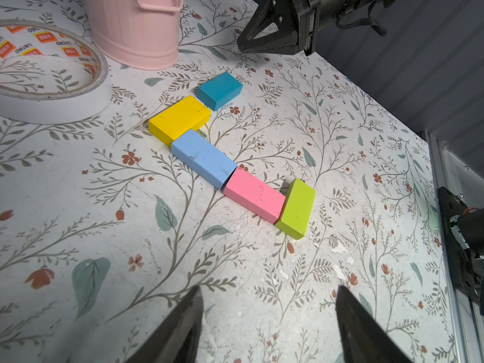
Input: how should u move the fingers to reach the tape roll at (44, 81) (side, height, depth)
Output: 8.1 inches to the left; 3.2 inches up; 5.6 inches forward
